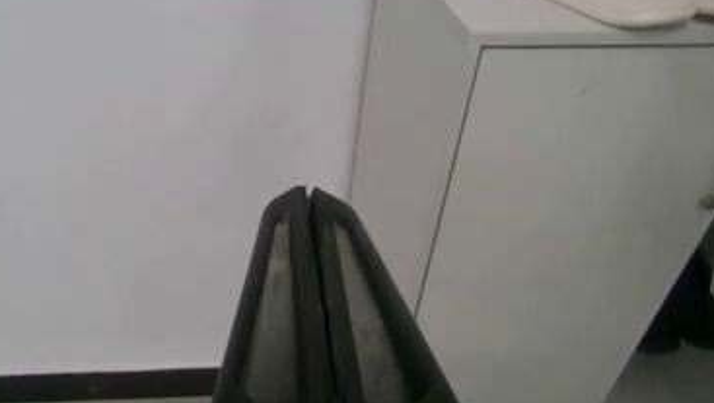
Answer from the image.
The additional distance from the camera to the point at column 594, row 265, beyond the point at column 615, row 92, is 5.2in.
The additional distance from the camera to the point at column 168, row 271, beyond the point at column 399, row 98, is 10.6in.
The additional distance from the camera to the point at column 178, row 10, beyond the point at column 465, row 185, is 6.3in.
